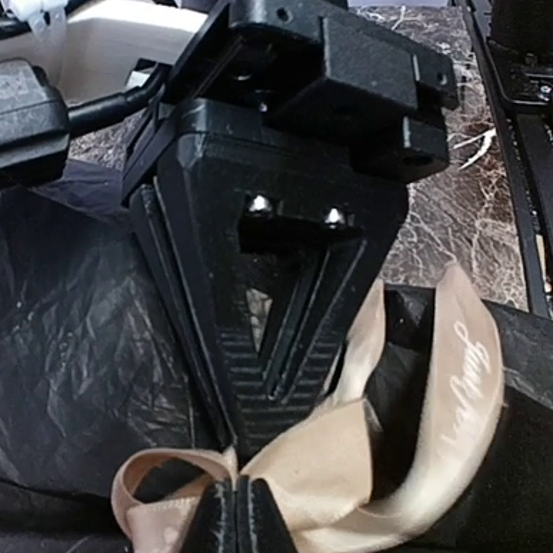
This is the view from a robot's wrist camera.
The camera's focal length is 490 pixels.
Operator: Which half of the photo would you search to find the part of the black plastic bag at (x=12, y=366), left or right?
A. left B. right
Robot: A.
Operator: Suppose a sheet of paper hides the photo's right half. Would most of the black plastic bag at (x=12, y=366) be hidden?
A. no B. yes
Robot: A.
